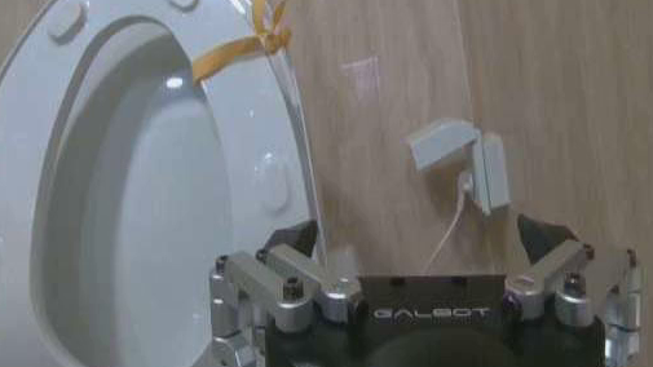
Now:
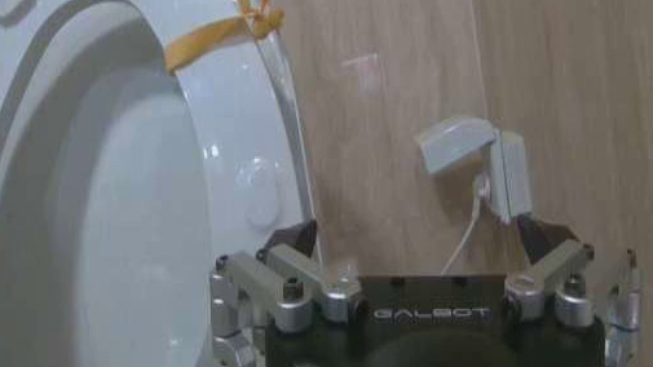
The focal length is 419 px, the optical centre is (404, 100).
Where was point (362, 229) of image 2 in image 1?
[359, 220]
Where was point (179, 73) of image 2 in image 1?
[204, 82]
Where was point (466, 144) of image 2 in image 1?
[450, 143]
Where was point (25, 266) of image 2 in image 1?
[75, 244]
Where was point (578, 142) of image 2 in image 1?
[543, 141]
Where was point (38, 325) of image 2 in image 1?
[86, 293]
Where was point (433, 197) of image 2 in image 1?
[423, 191]
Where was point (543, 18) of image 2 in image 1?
[515, 34]
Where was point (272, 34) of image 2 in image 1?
[281, 50]
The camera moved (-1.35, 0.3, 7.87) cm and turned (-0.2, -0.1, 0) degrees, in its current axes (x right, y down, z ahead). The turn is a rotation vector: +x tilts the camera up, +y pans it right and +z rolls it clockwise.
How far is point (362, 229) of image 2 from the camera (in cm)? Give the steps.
Match in image 1: (359, 220)
Lens distortion: small, but non-square pixels can throw off triangulation
Depth ≈ 69.8 cm
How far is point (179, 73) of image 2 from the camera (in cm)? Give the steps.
Match in image 1: (204, 82)
Lens distortion: small
With the camera's turn undone = (204, 82) rotated by (0.2, 0.1, 0) degrees = (205, 81)
Shift in x = 205 - 179 = 26 px
Pixels from centre = 205 - 404 = -199 px
Depth = (focal length * move right - pixels from centre * move ahead) / shift = (419 * (-1.35) - (-199) * 7.87) / 26 = (-565.65 - (-1566.13)) / 26 = 1000.48 / 26 = 38.5 cm
